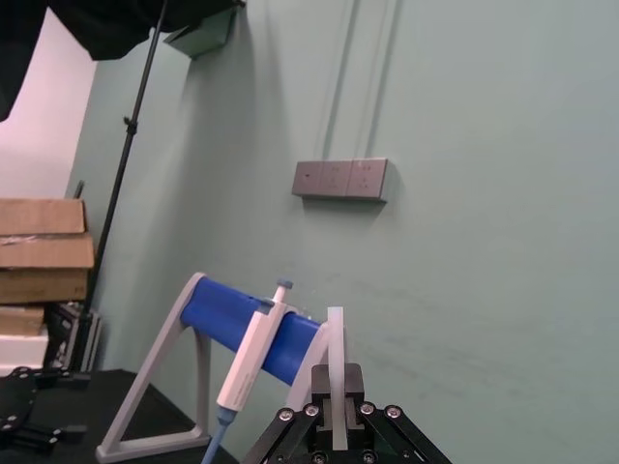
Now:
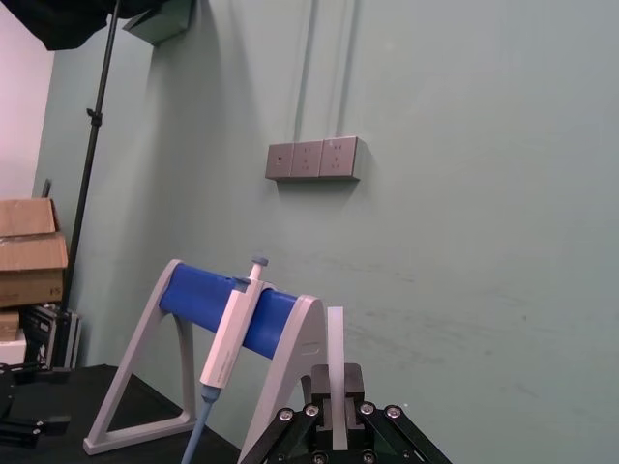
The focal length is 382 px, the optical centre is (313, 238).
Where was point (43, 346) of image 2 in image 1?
[63, 343]
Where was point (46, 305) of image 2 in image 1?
[70, 303]
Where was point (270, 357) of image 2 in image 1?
[289, 383]
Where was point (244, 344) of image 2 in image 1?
[263, 367]
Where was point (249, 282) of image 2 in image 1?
[272, 305]
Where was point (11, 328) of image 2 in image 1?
[35, 323]
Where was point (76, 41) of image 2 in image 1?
[119, 52]
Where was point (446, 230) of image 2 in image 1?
[474, 260]
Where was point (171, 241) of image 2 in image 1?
[194, 249]
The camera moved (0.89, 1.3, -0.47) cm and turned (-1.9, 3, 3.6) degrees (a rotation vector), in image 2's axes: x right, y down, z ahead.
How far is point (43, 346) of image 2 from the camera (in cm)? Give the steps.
Match in image 1: (63, 343)
Lens distortion: small
With the camera's turn undone = (63, 343) rotated by (1.9, -3, -3.6) degrees = (43, 350)
Shift in y = 350 - 346 = 4 px, too small to triangulate
Estimated depth ≈ 153.9 cm
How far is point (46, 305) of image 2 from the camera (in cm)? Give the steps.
Match in image 1: (70, 303)
Lens distortion: small
With the camera's turn undone = (70, 303) rotated by (1.9, -3, -3.6) degrees = (47, 308)
Shift in y = 308 - 305 = 3 px, too small to triangulate
Estimated depth ≈ 168.0 cm
